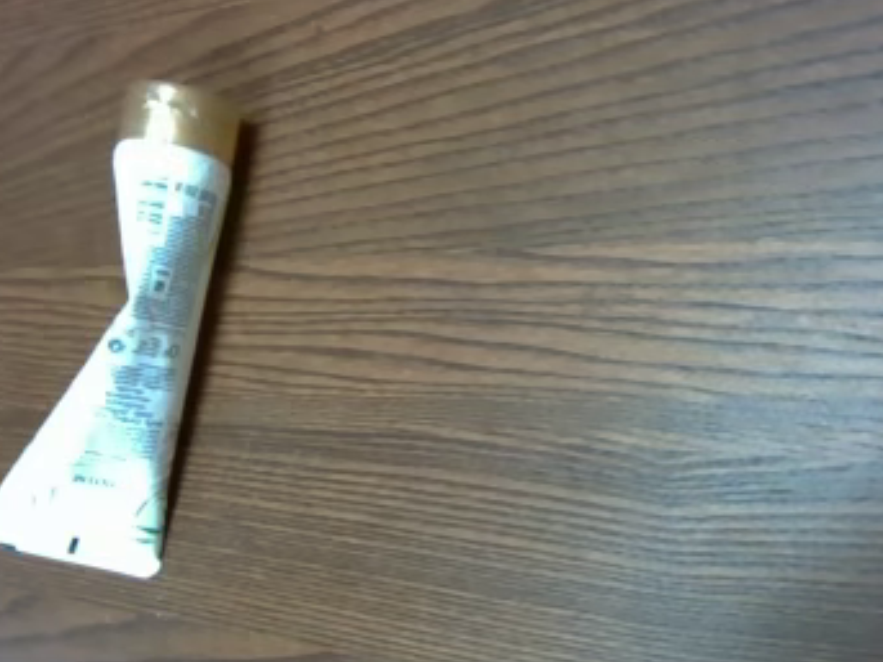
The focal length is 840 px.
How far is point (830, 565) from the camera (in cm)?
26.9
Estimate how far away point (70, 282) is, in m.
0.417
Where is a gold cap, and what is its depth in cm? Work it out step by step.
Pixel: (178, 117)
Opposite edges: (124, 104), (238, 134)
Size in the image = √((238 - 124)² + (134 - 104)²) = 118 px
Actual size ≈ 4.8 cm
Distance = focal length × actual size / size in the image = 840 × 4.8 / 118 = 34.2 cm
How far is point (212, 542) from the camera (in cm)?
37.1
